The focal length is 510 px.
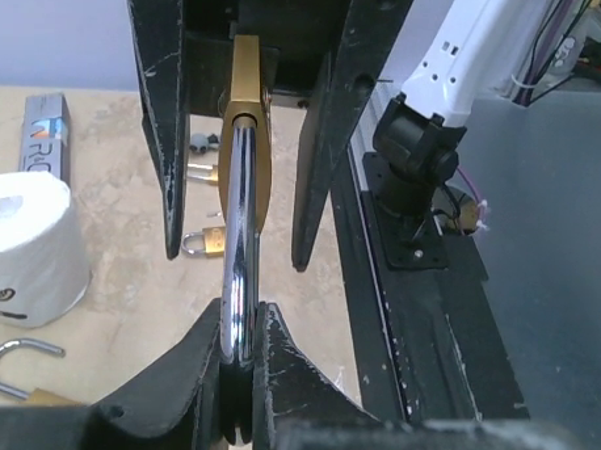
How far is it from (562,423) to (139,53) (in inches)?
18.80

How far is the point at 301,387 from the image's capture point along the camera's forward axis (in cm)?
8.4

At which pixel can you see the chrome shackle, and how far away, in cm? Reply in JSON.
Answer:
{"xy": [236, 263], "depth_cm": 11.2}

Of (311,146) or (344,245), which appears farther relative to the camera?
(344,245)

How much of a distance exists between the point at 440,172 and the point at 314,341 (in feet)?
0.716

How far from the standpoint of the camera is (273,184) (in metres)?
0.657

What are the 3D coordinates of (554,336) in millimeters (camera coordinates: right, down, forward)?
(260, 114, 535)

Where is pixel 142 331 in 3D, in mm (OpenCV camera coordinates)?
(-154, 104, 490)

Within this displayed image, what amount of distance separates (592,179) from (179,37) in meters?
0.707

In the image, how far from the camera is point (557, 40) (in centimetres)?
78.3

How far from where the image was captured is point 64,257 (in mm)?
456

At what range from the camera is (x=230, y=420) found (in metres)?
0.106

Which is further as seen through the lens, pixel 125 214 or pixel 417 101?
pixel 125 214

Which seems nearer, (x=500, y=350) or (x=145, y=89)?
(x=145, y=89)

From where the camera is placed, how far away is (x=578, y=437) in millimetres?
462

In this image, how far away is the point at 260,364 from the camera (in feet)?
0.313

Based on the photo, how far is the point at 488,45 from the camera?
47.7cm

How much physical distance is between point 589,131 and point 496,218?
0.293 metres
